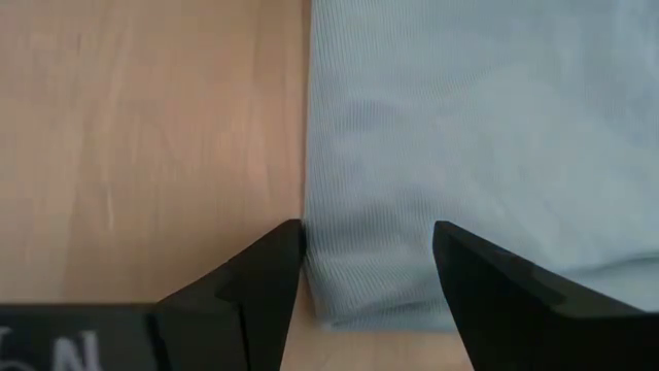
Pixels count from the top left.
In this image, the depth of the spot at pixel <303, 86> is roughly 111 mm.
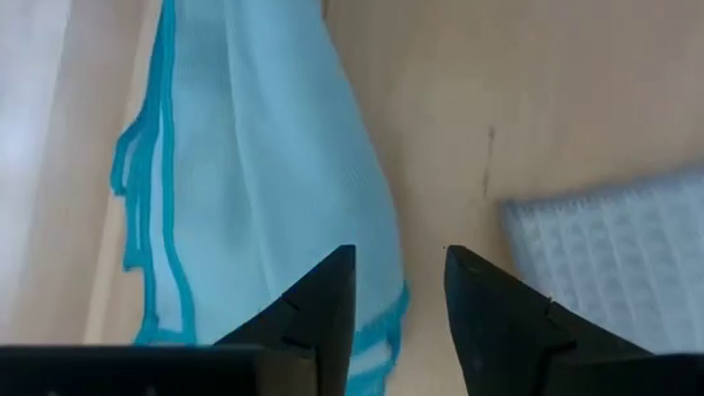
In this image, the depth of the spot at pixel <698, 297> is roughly 123 mm.
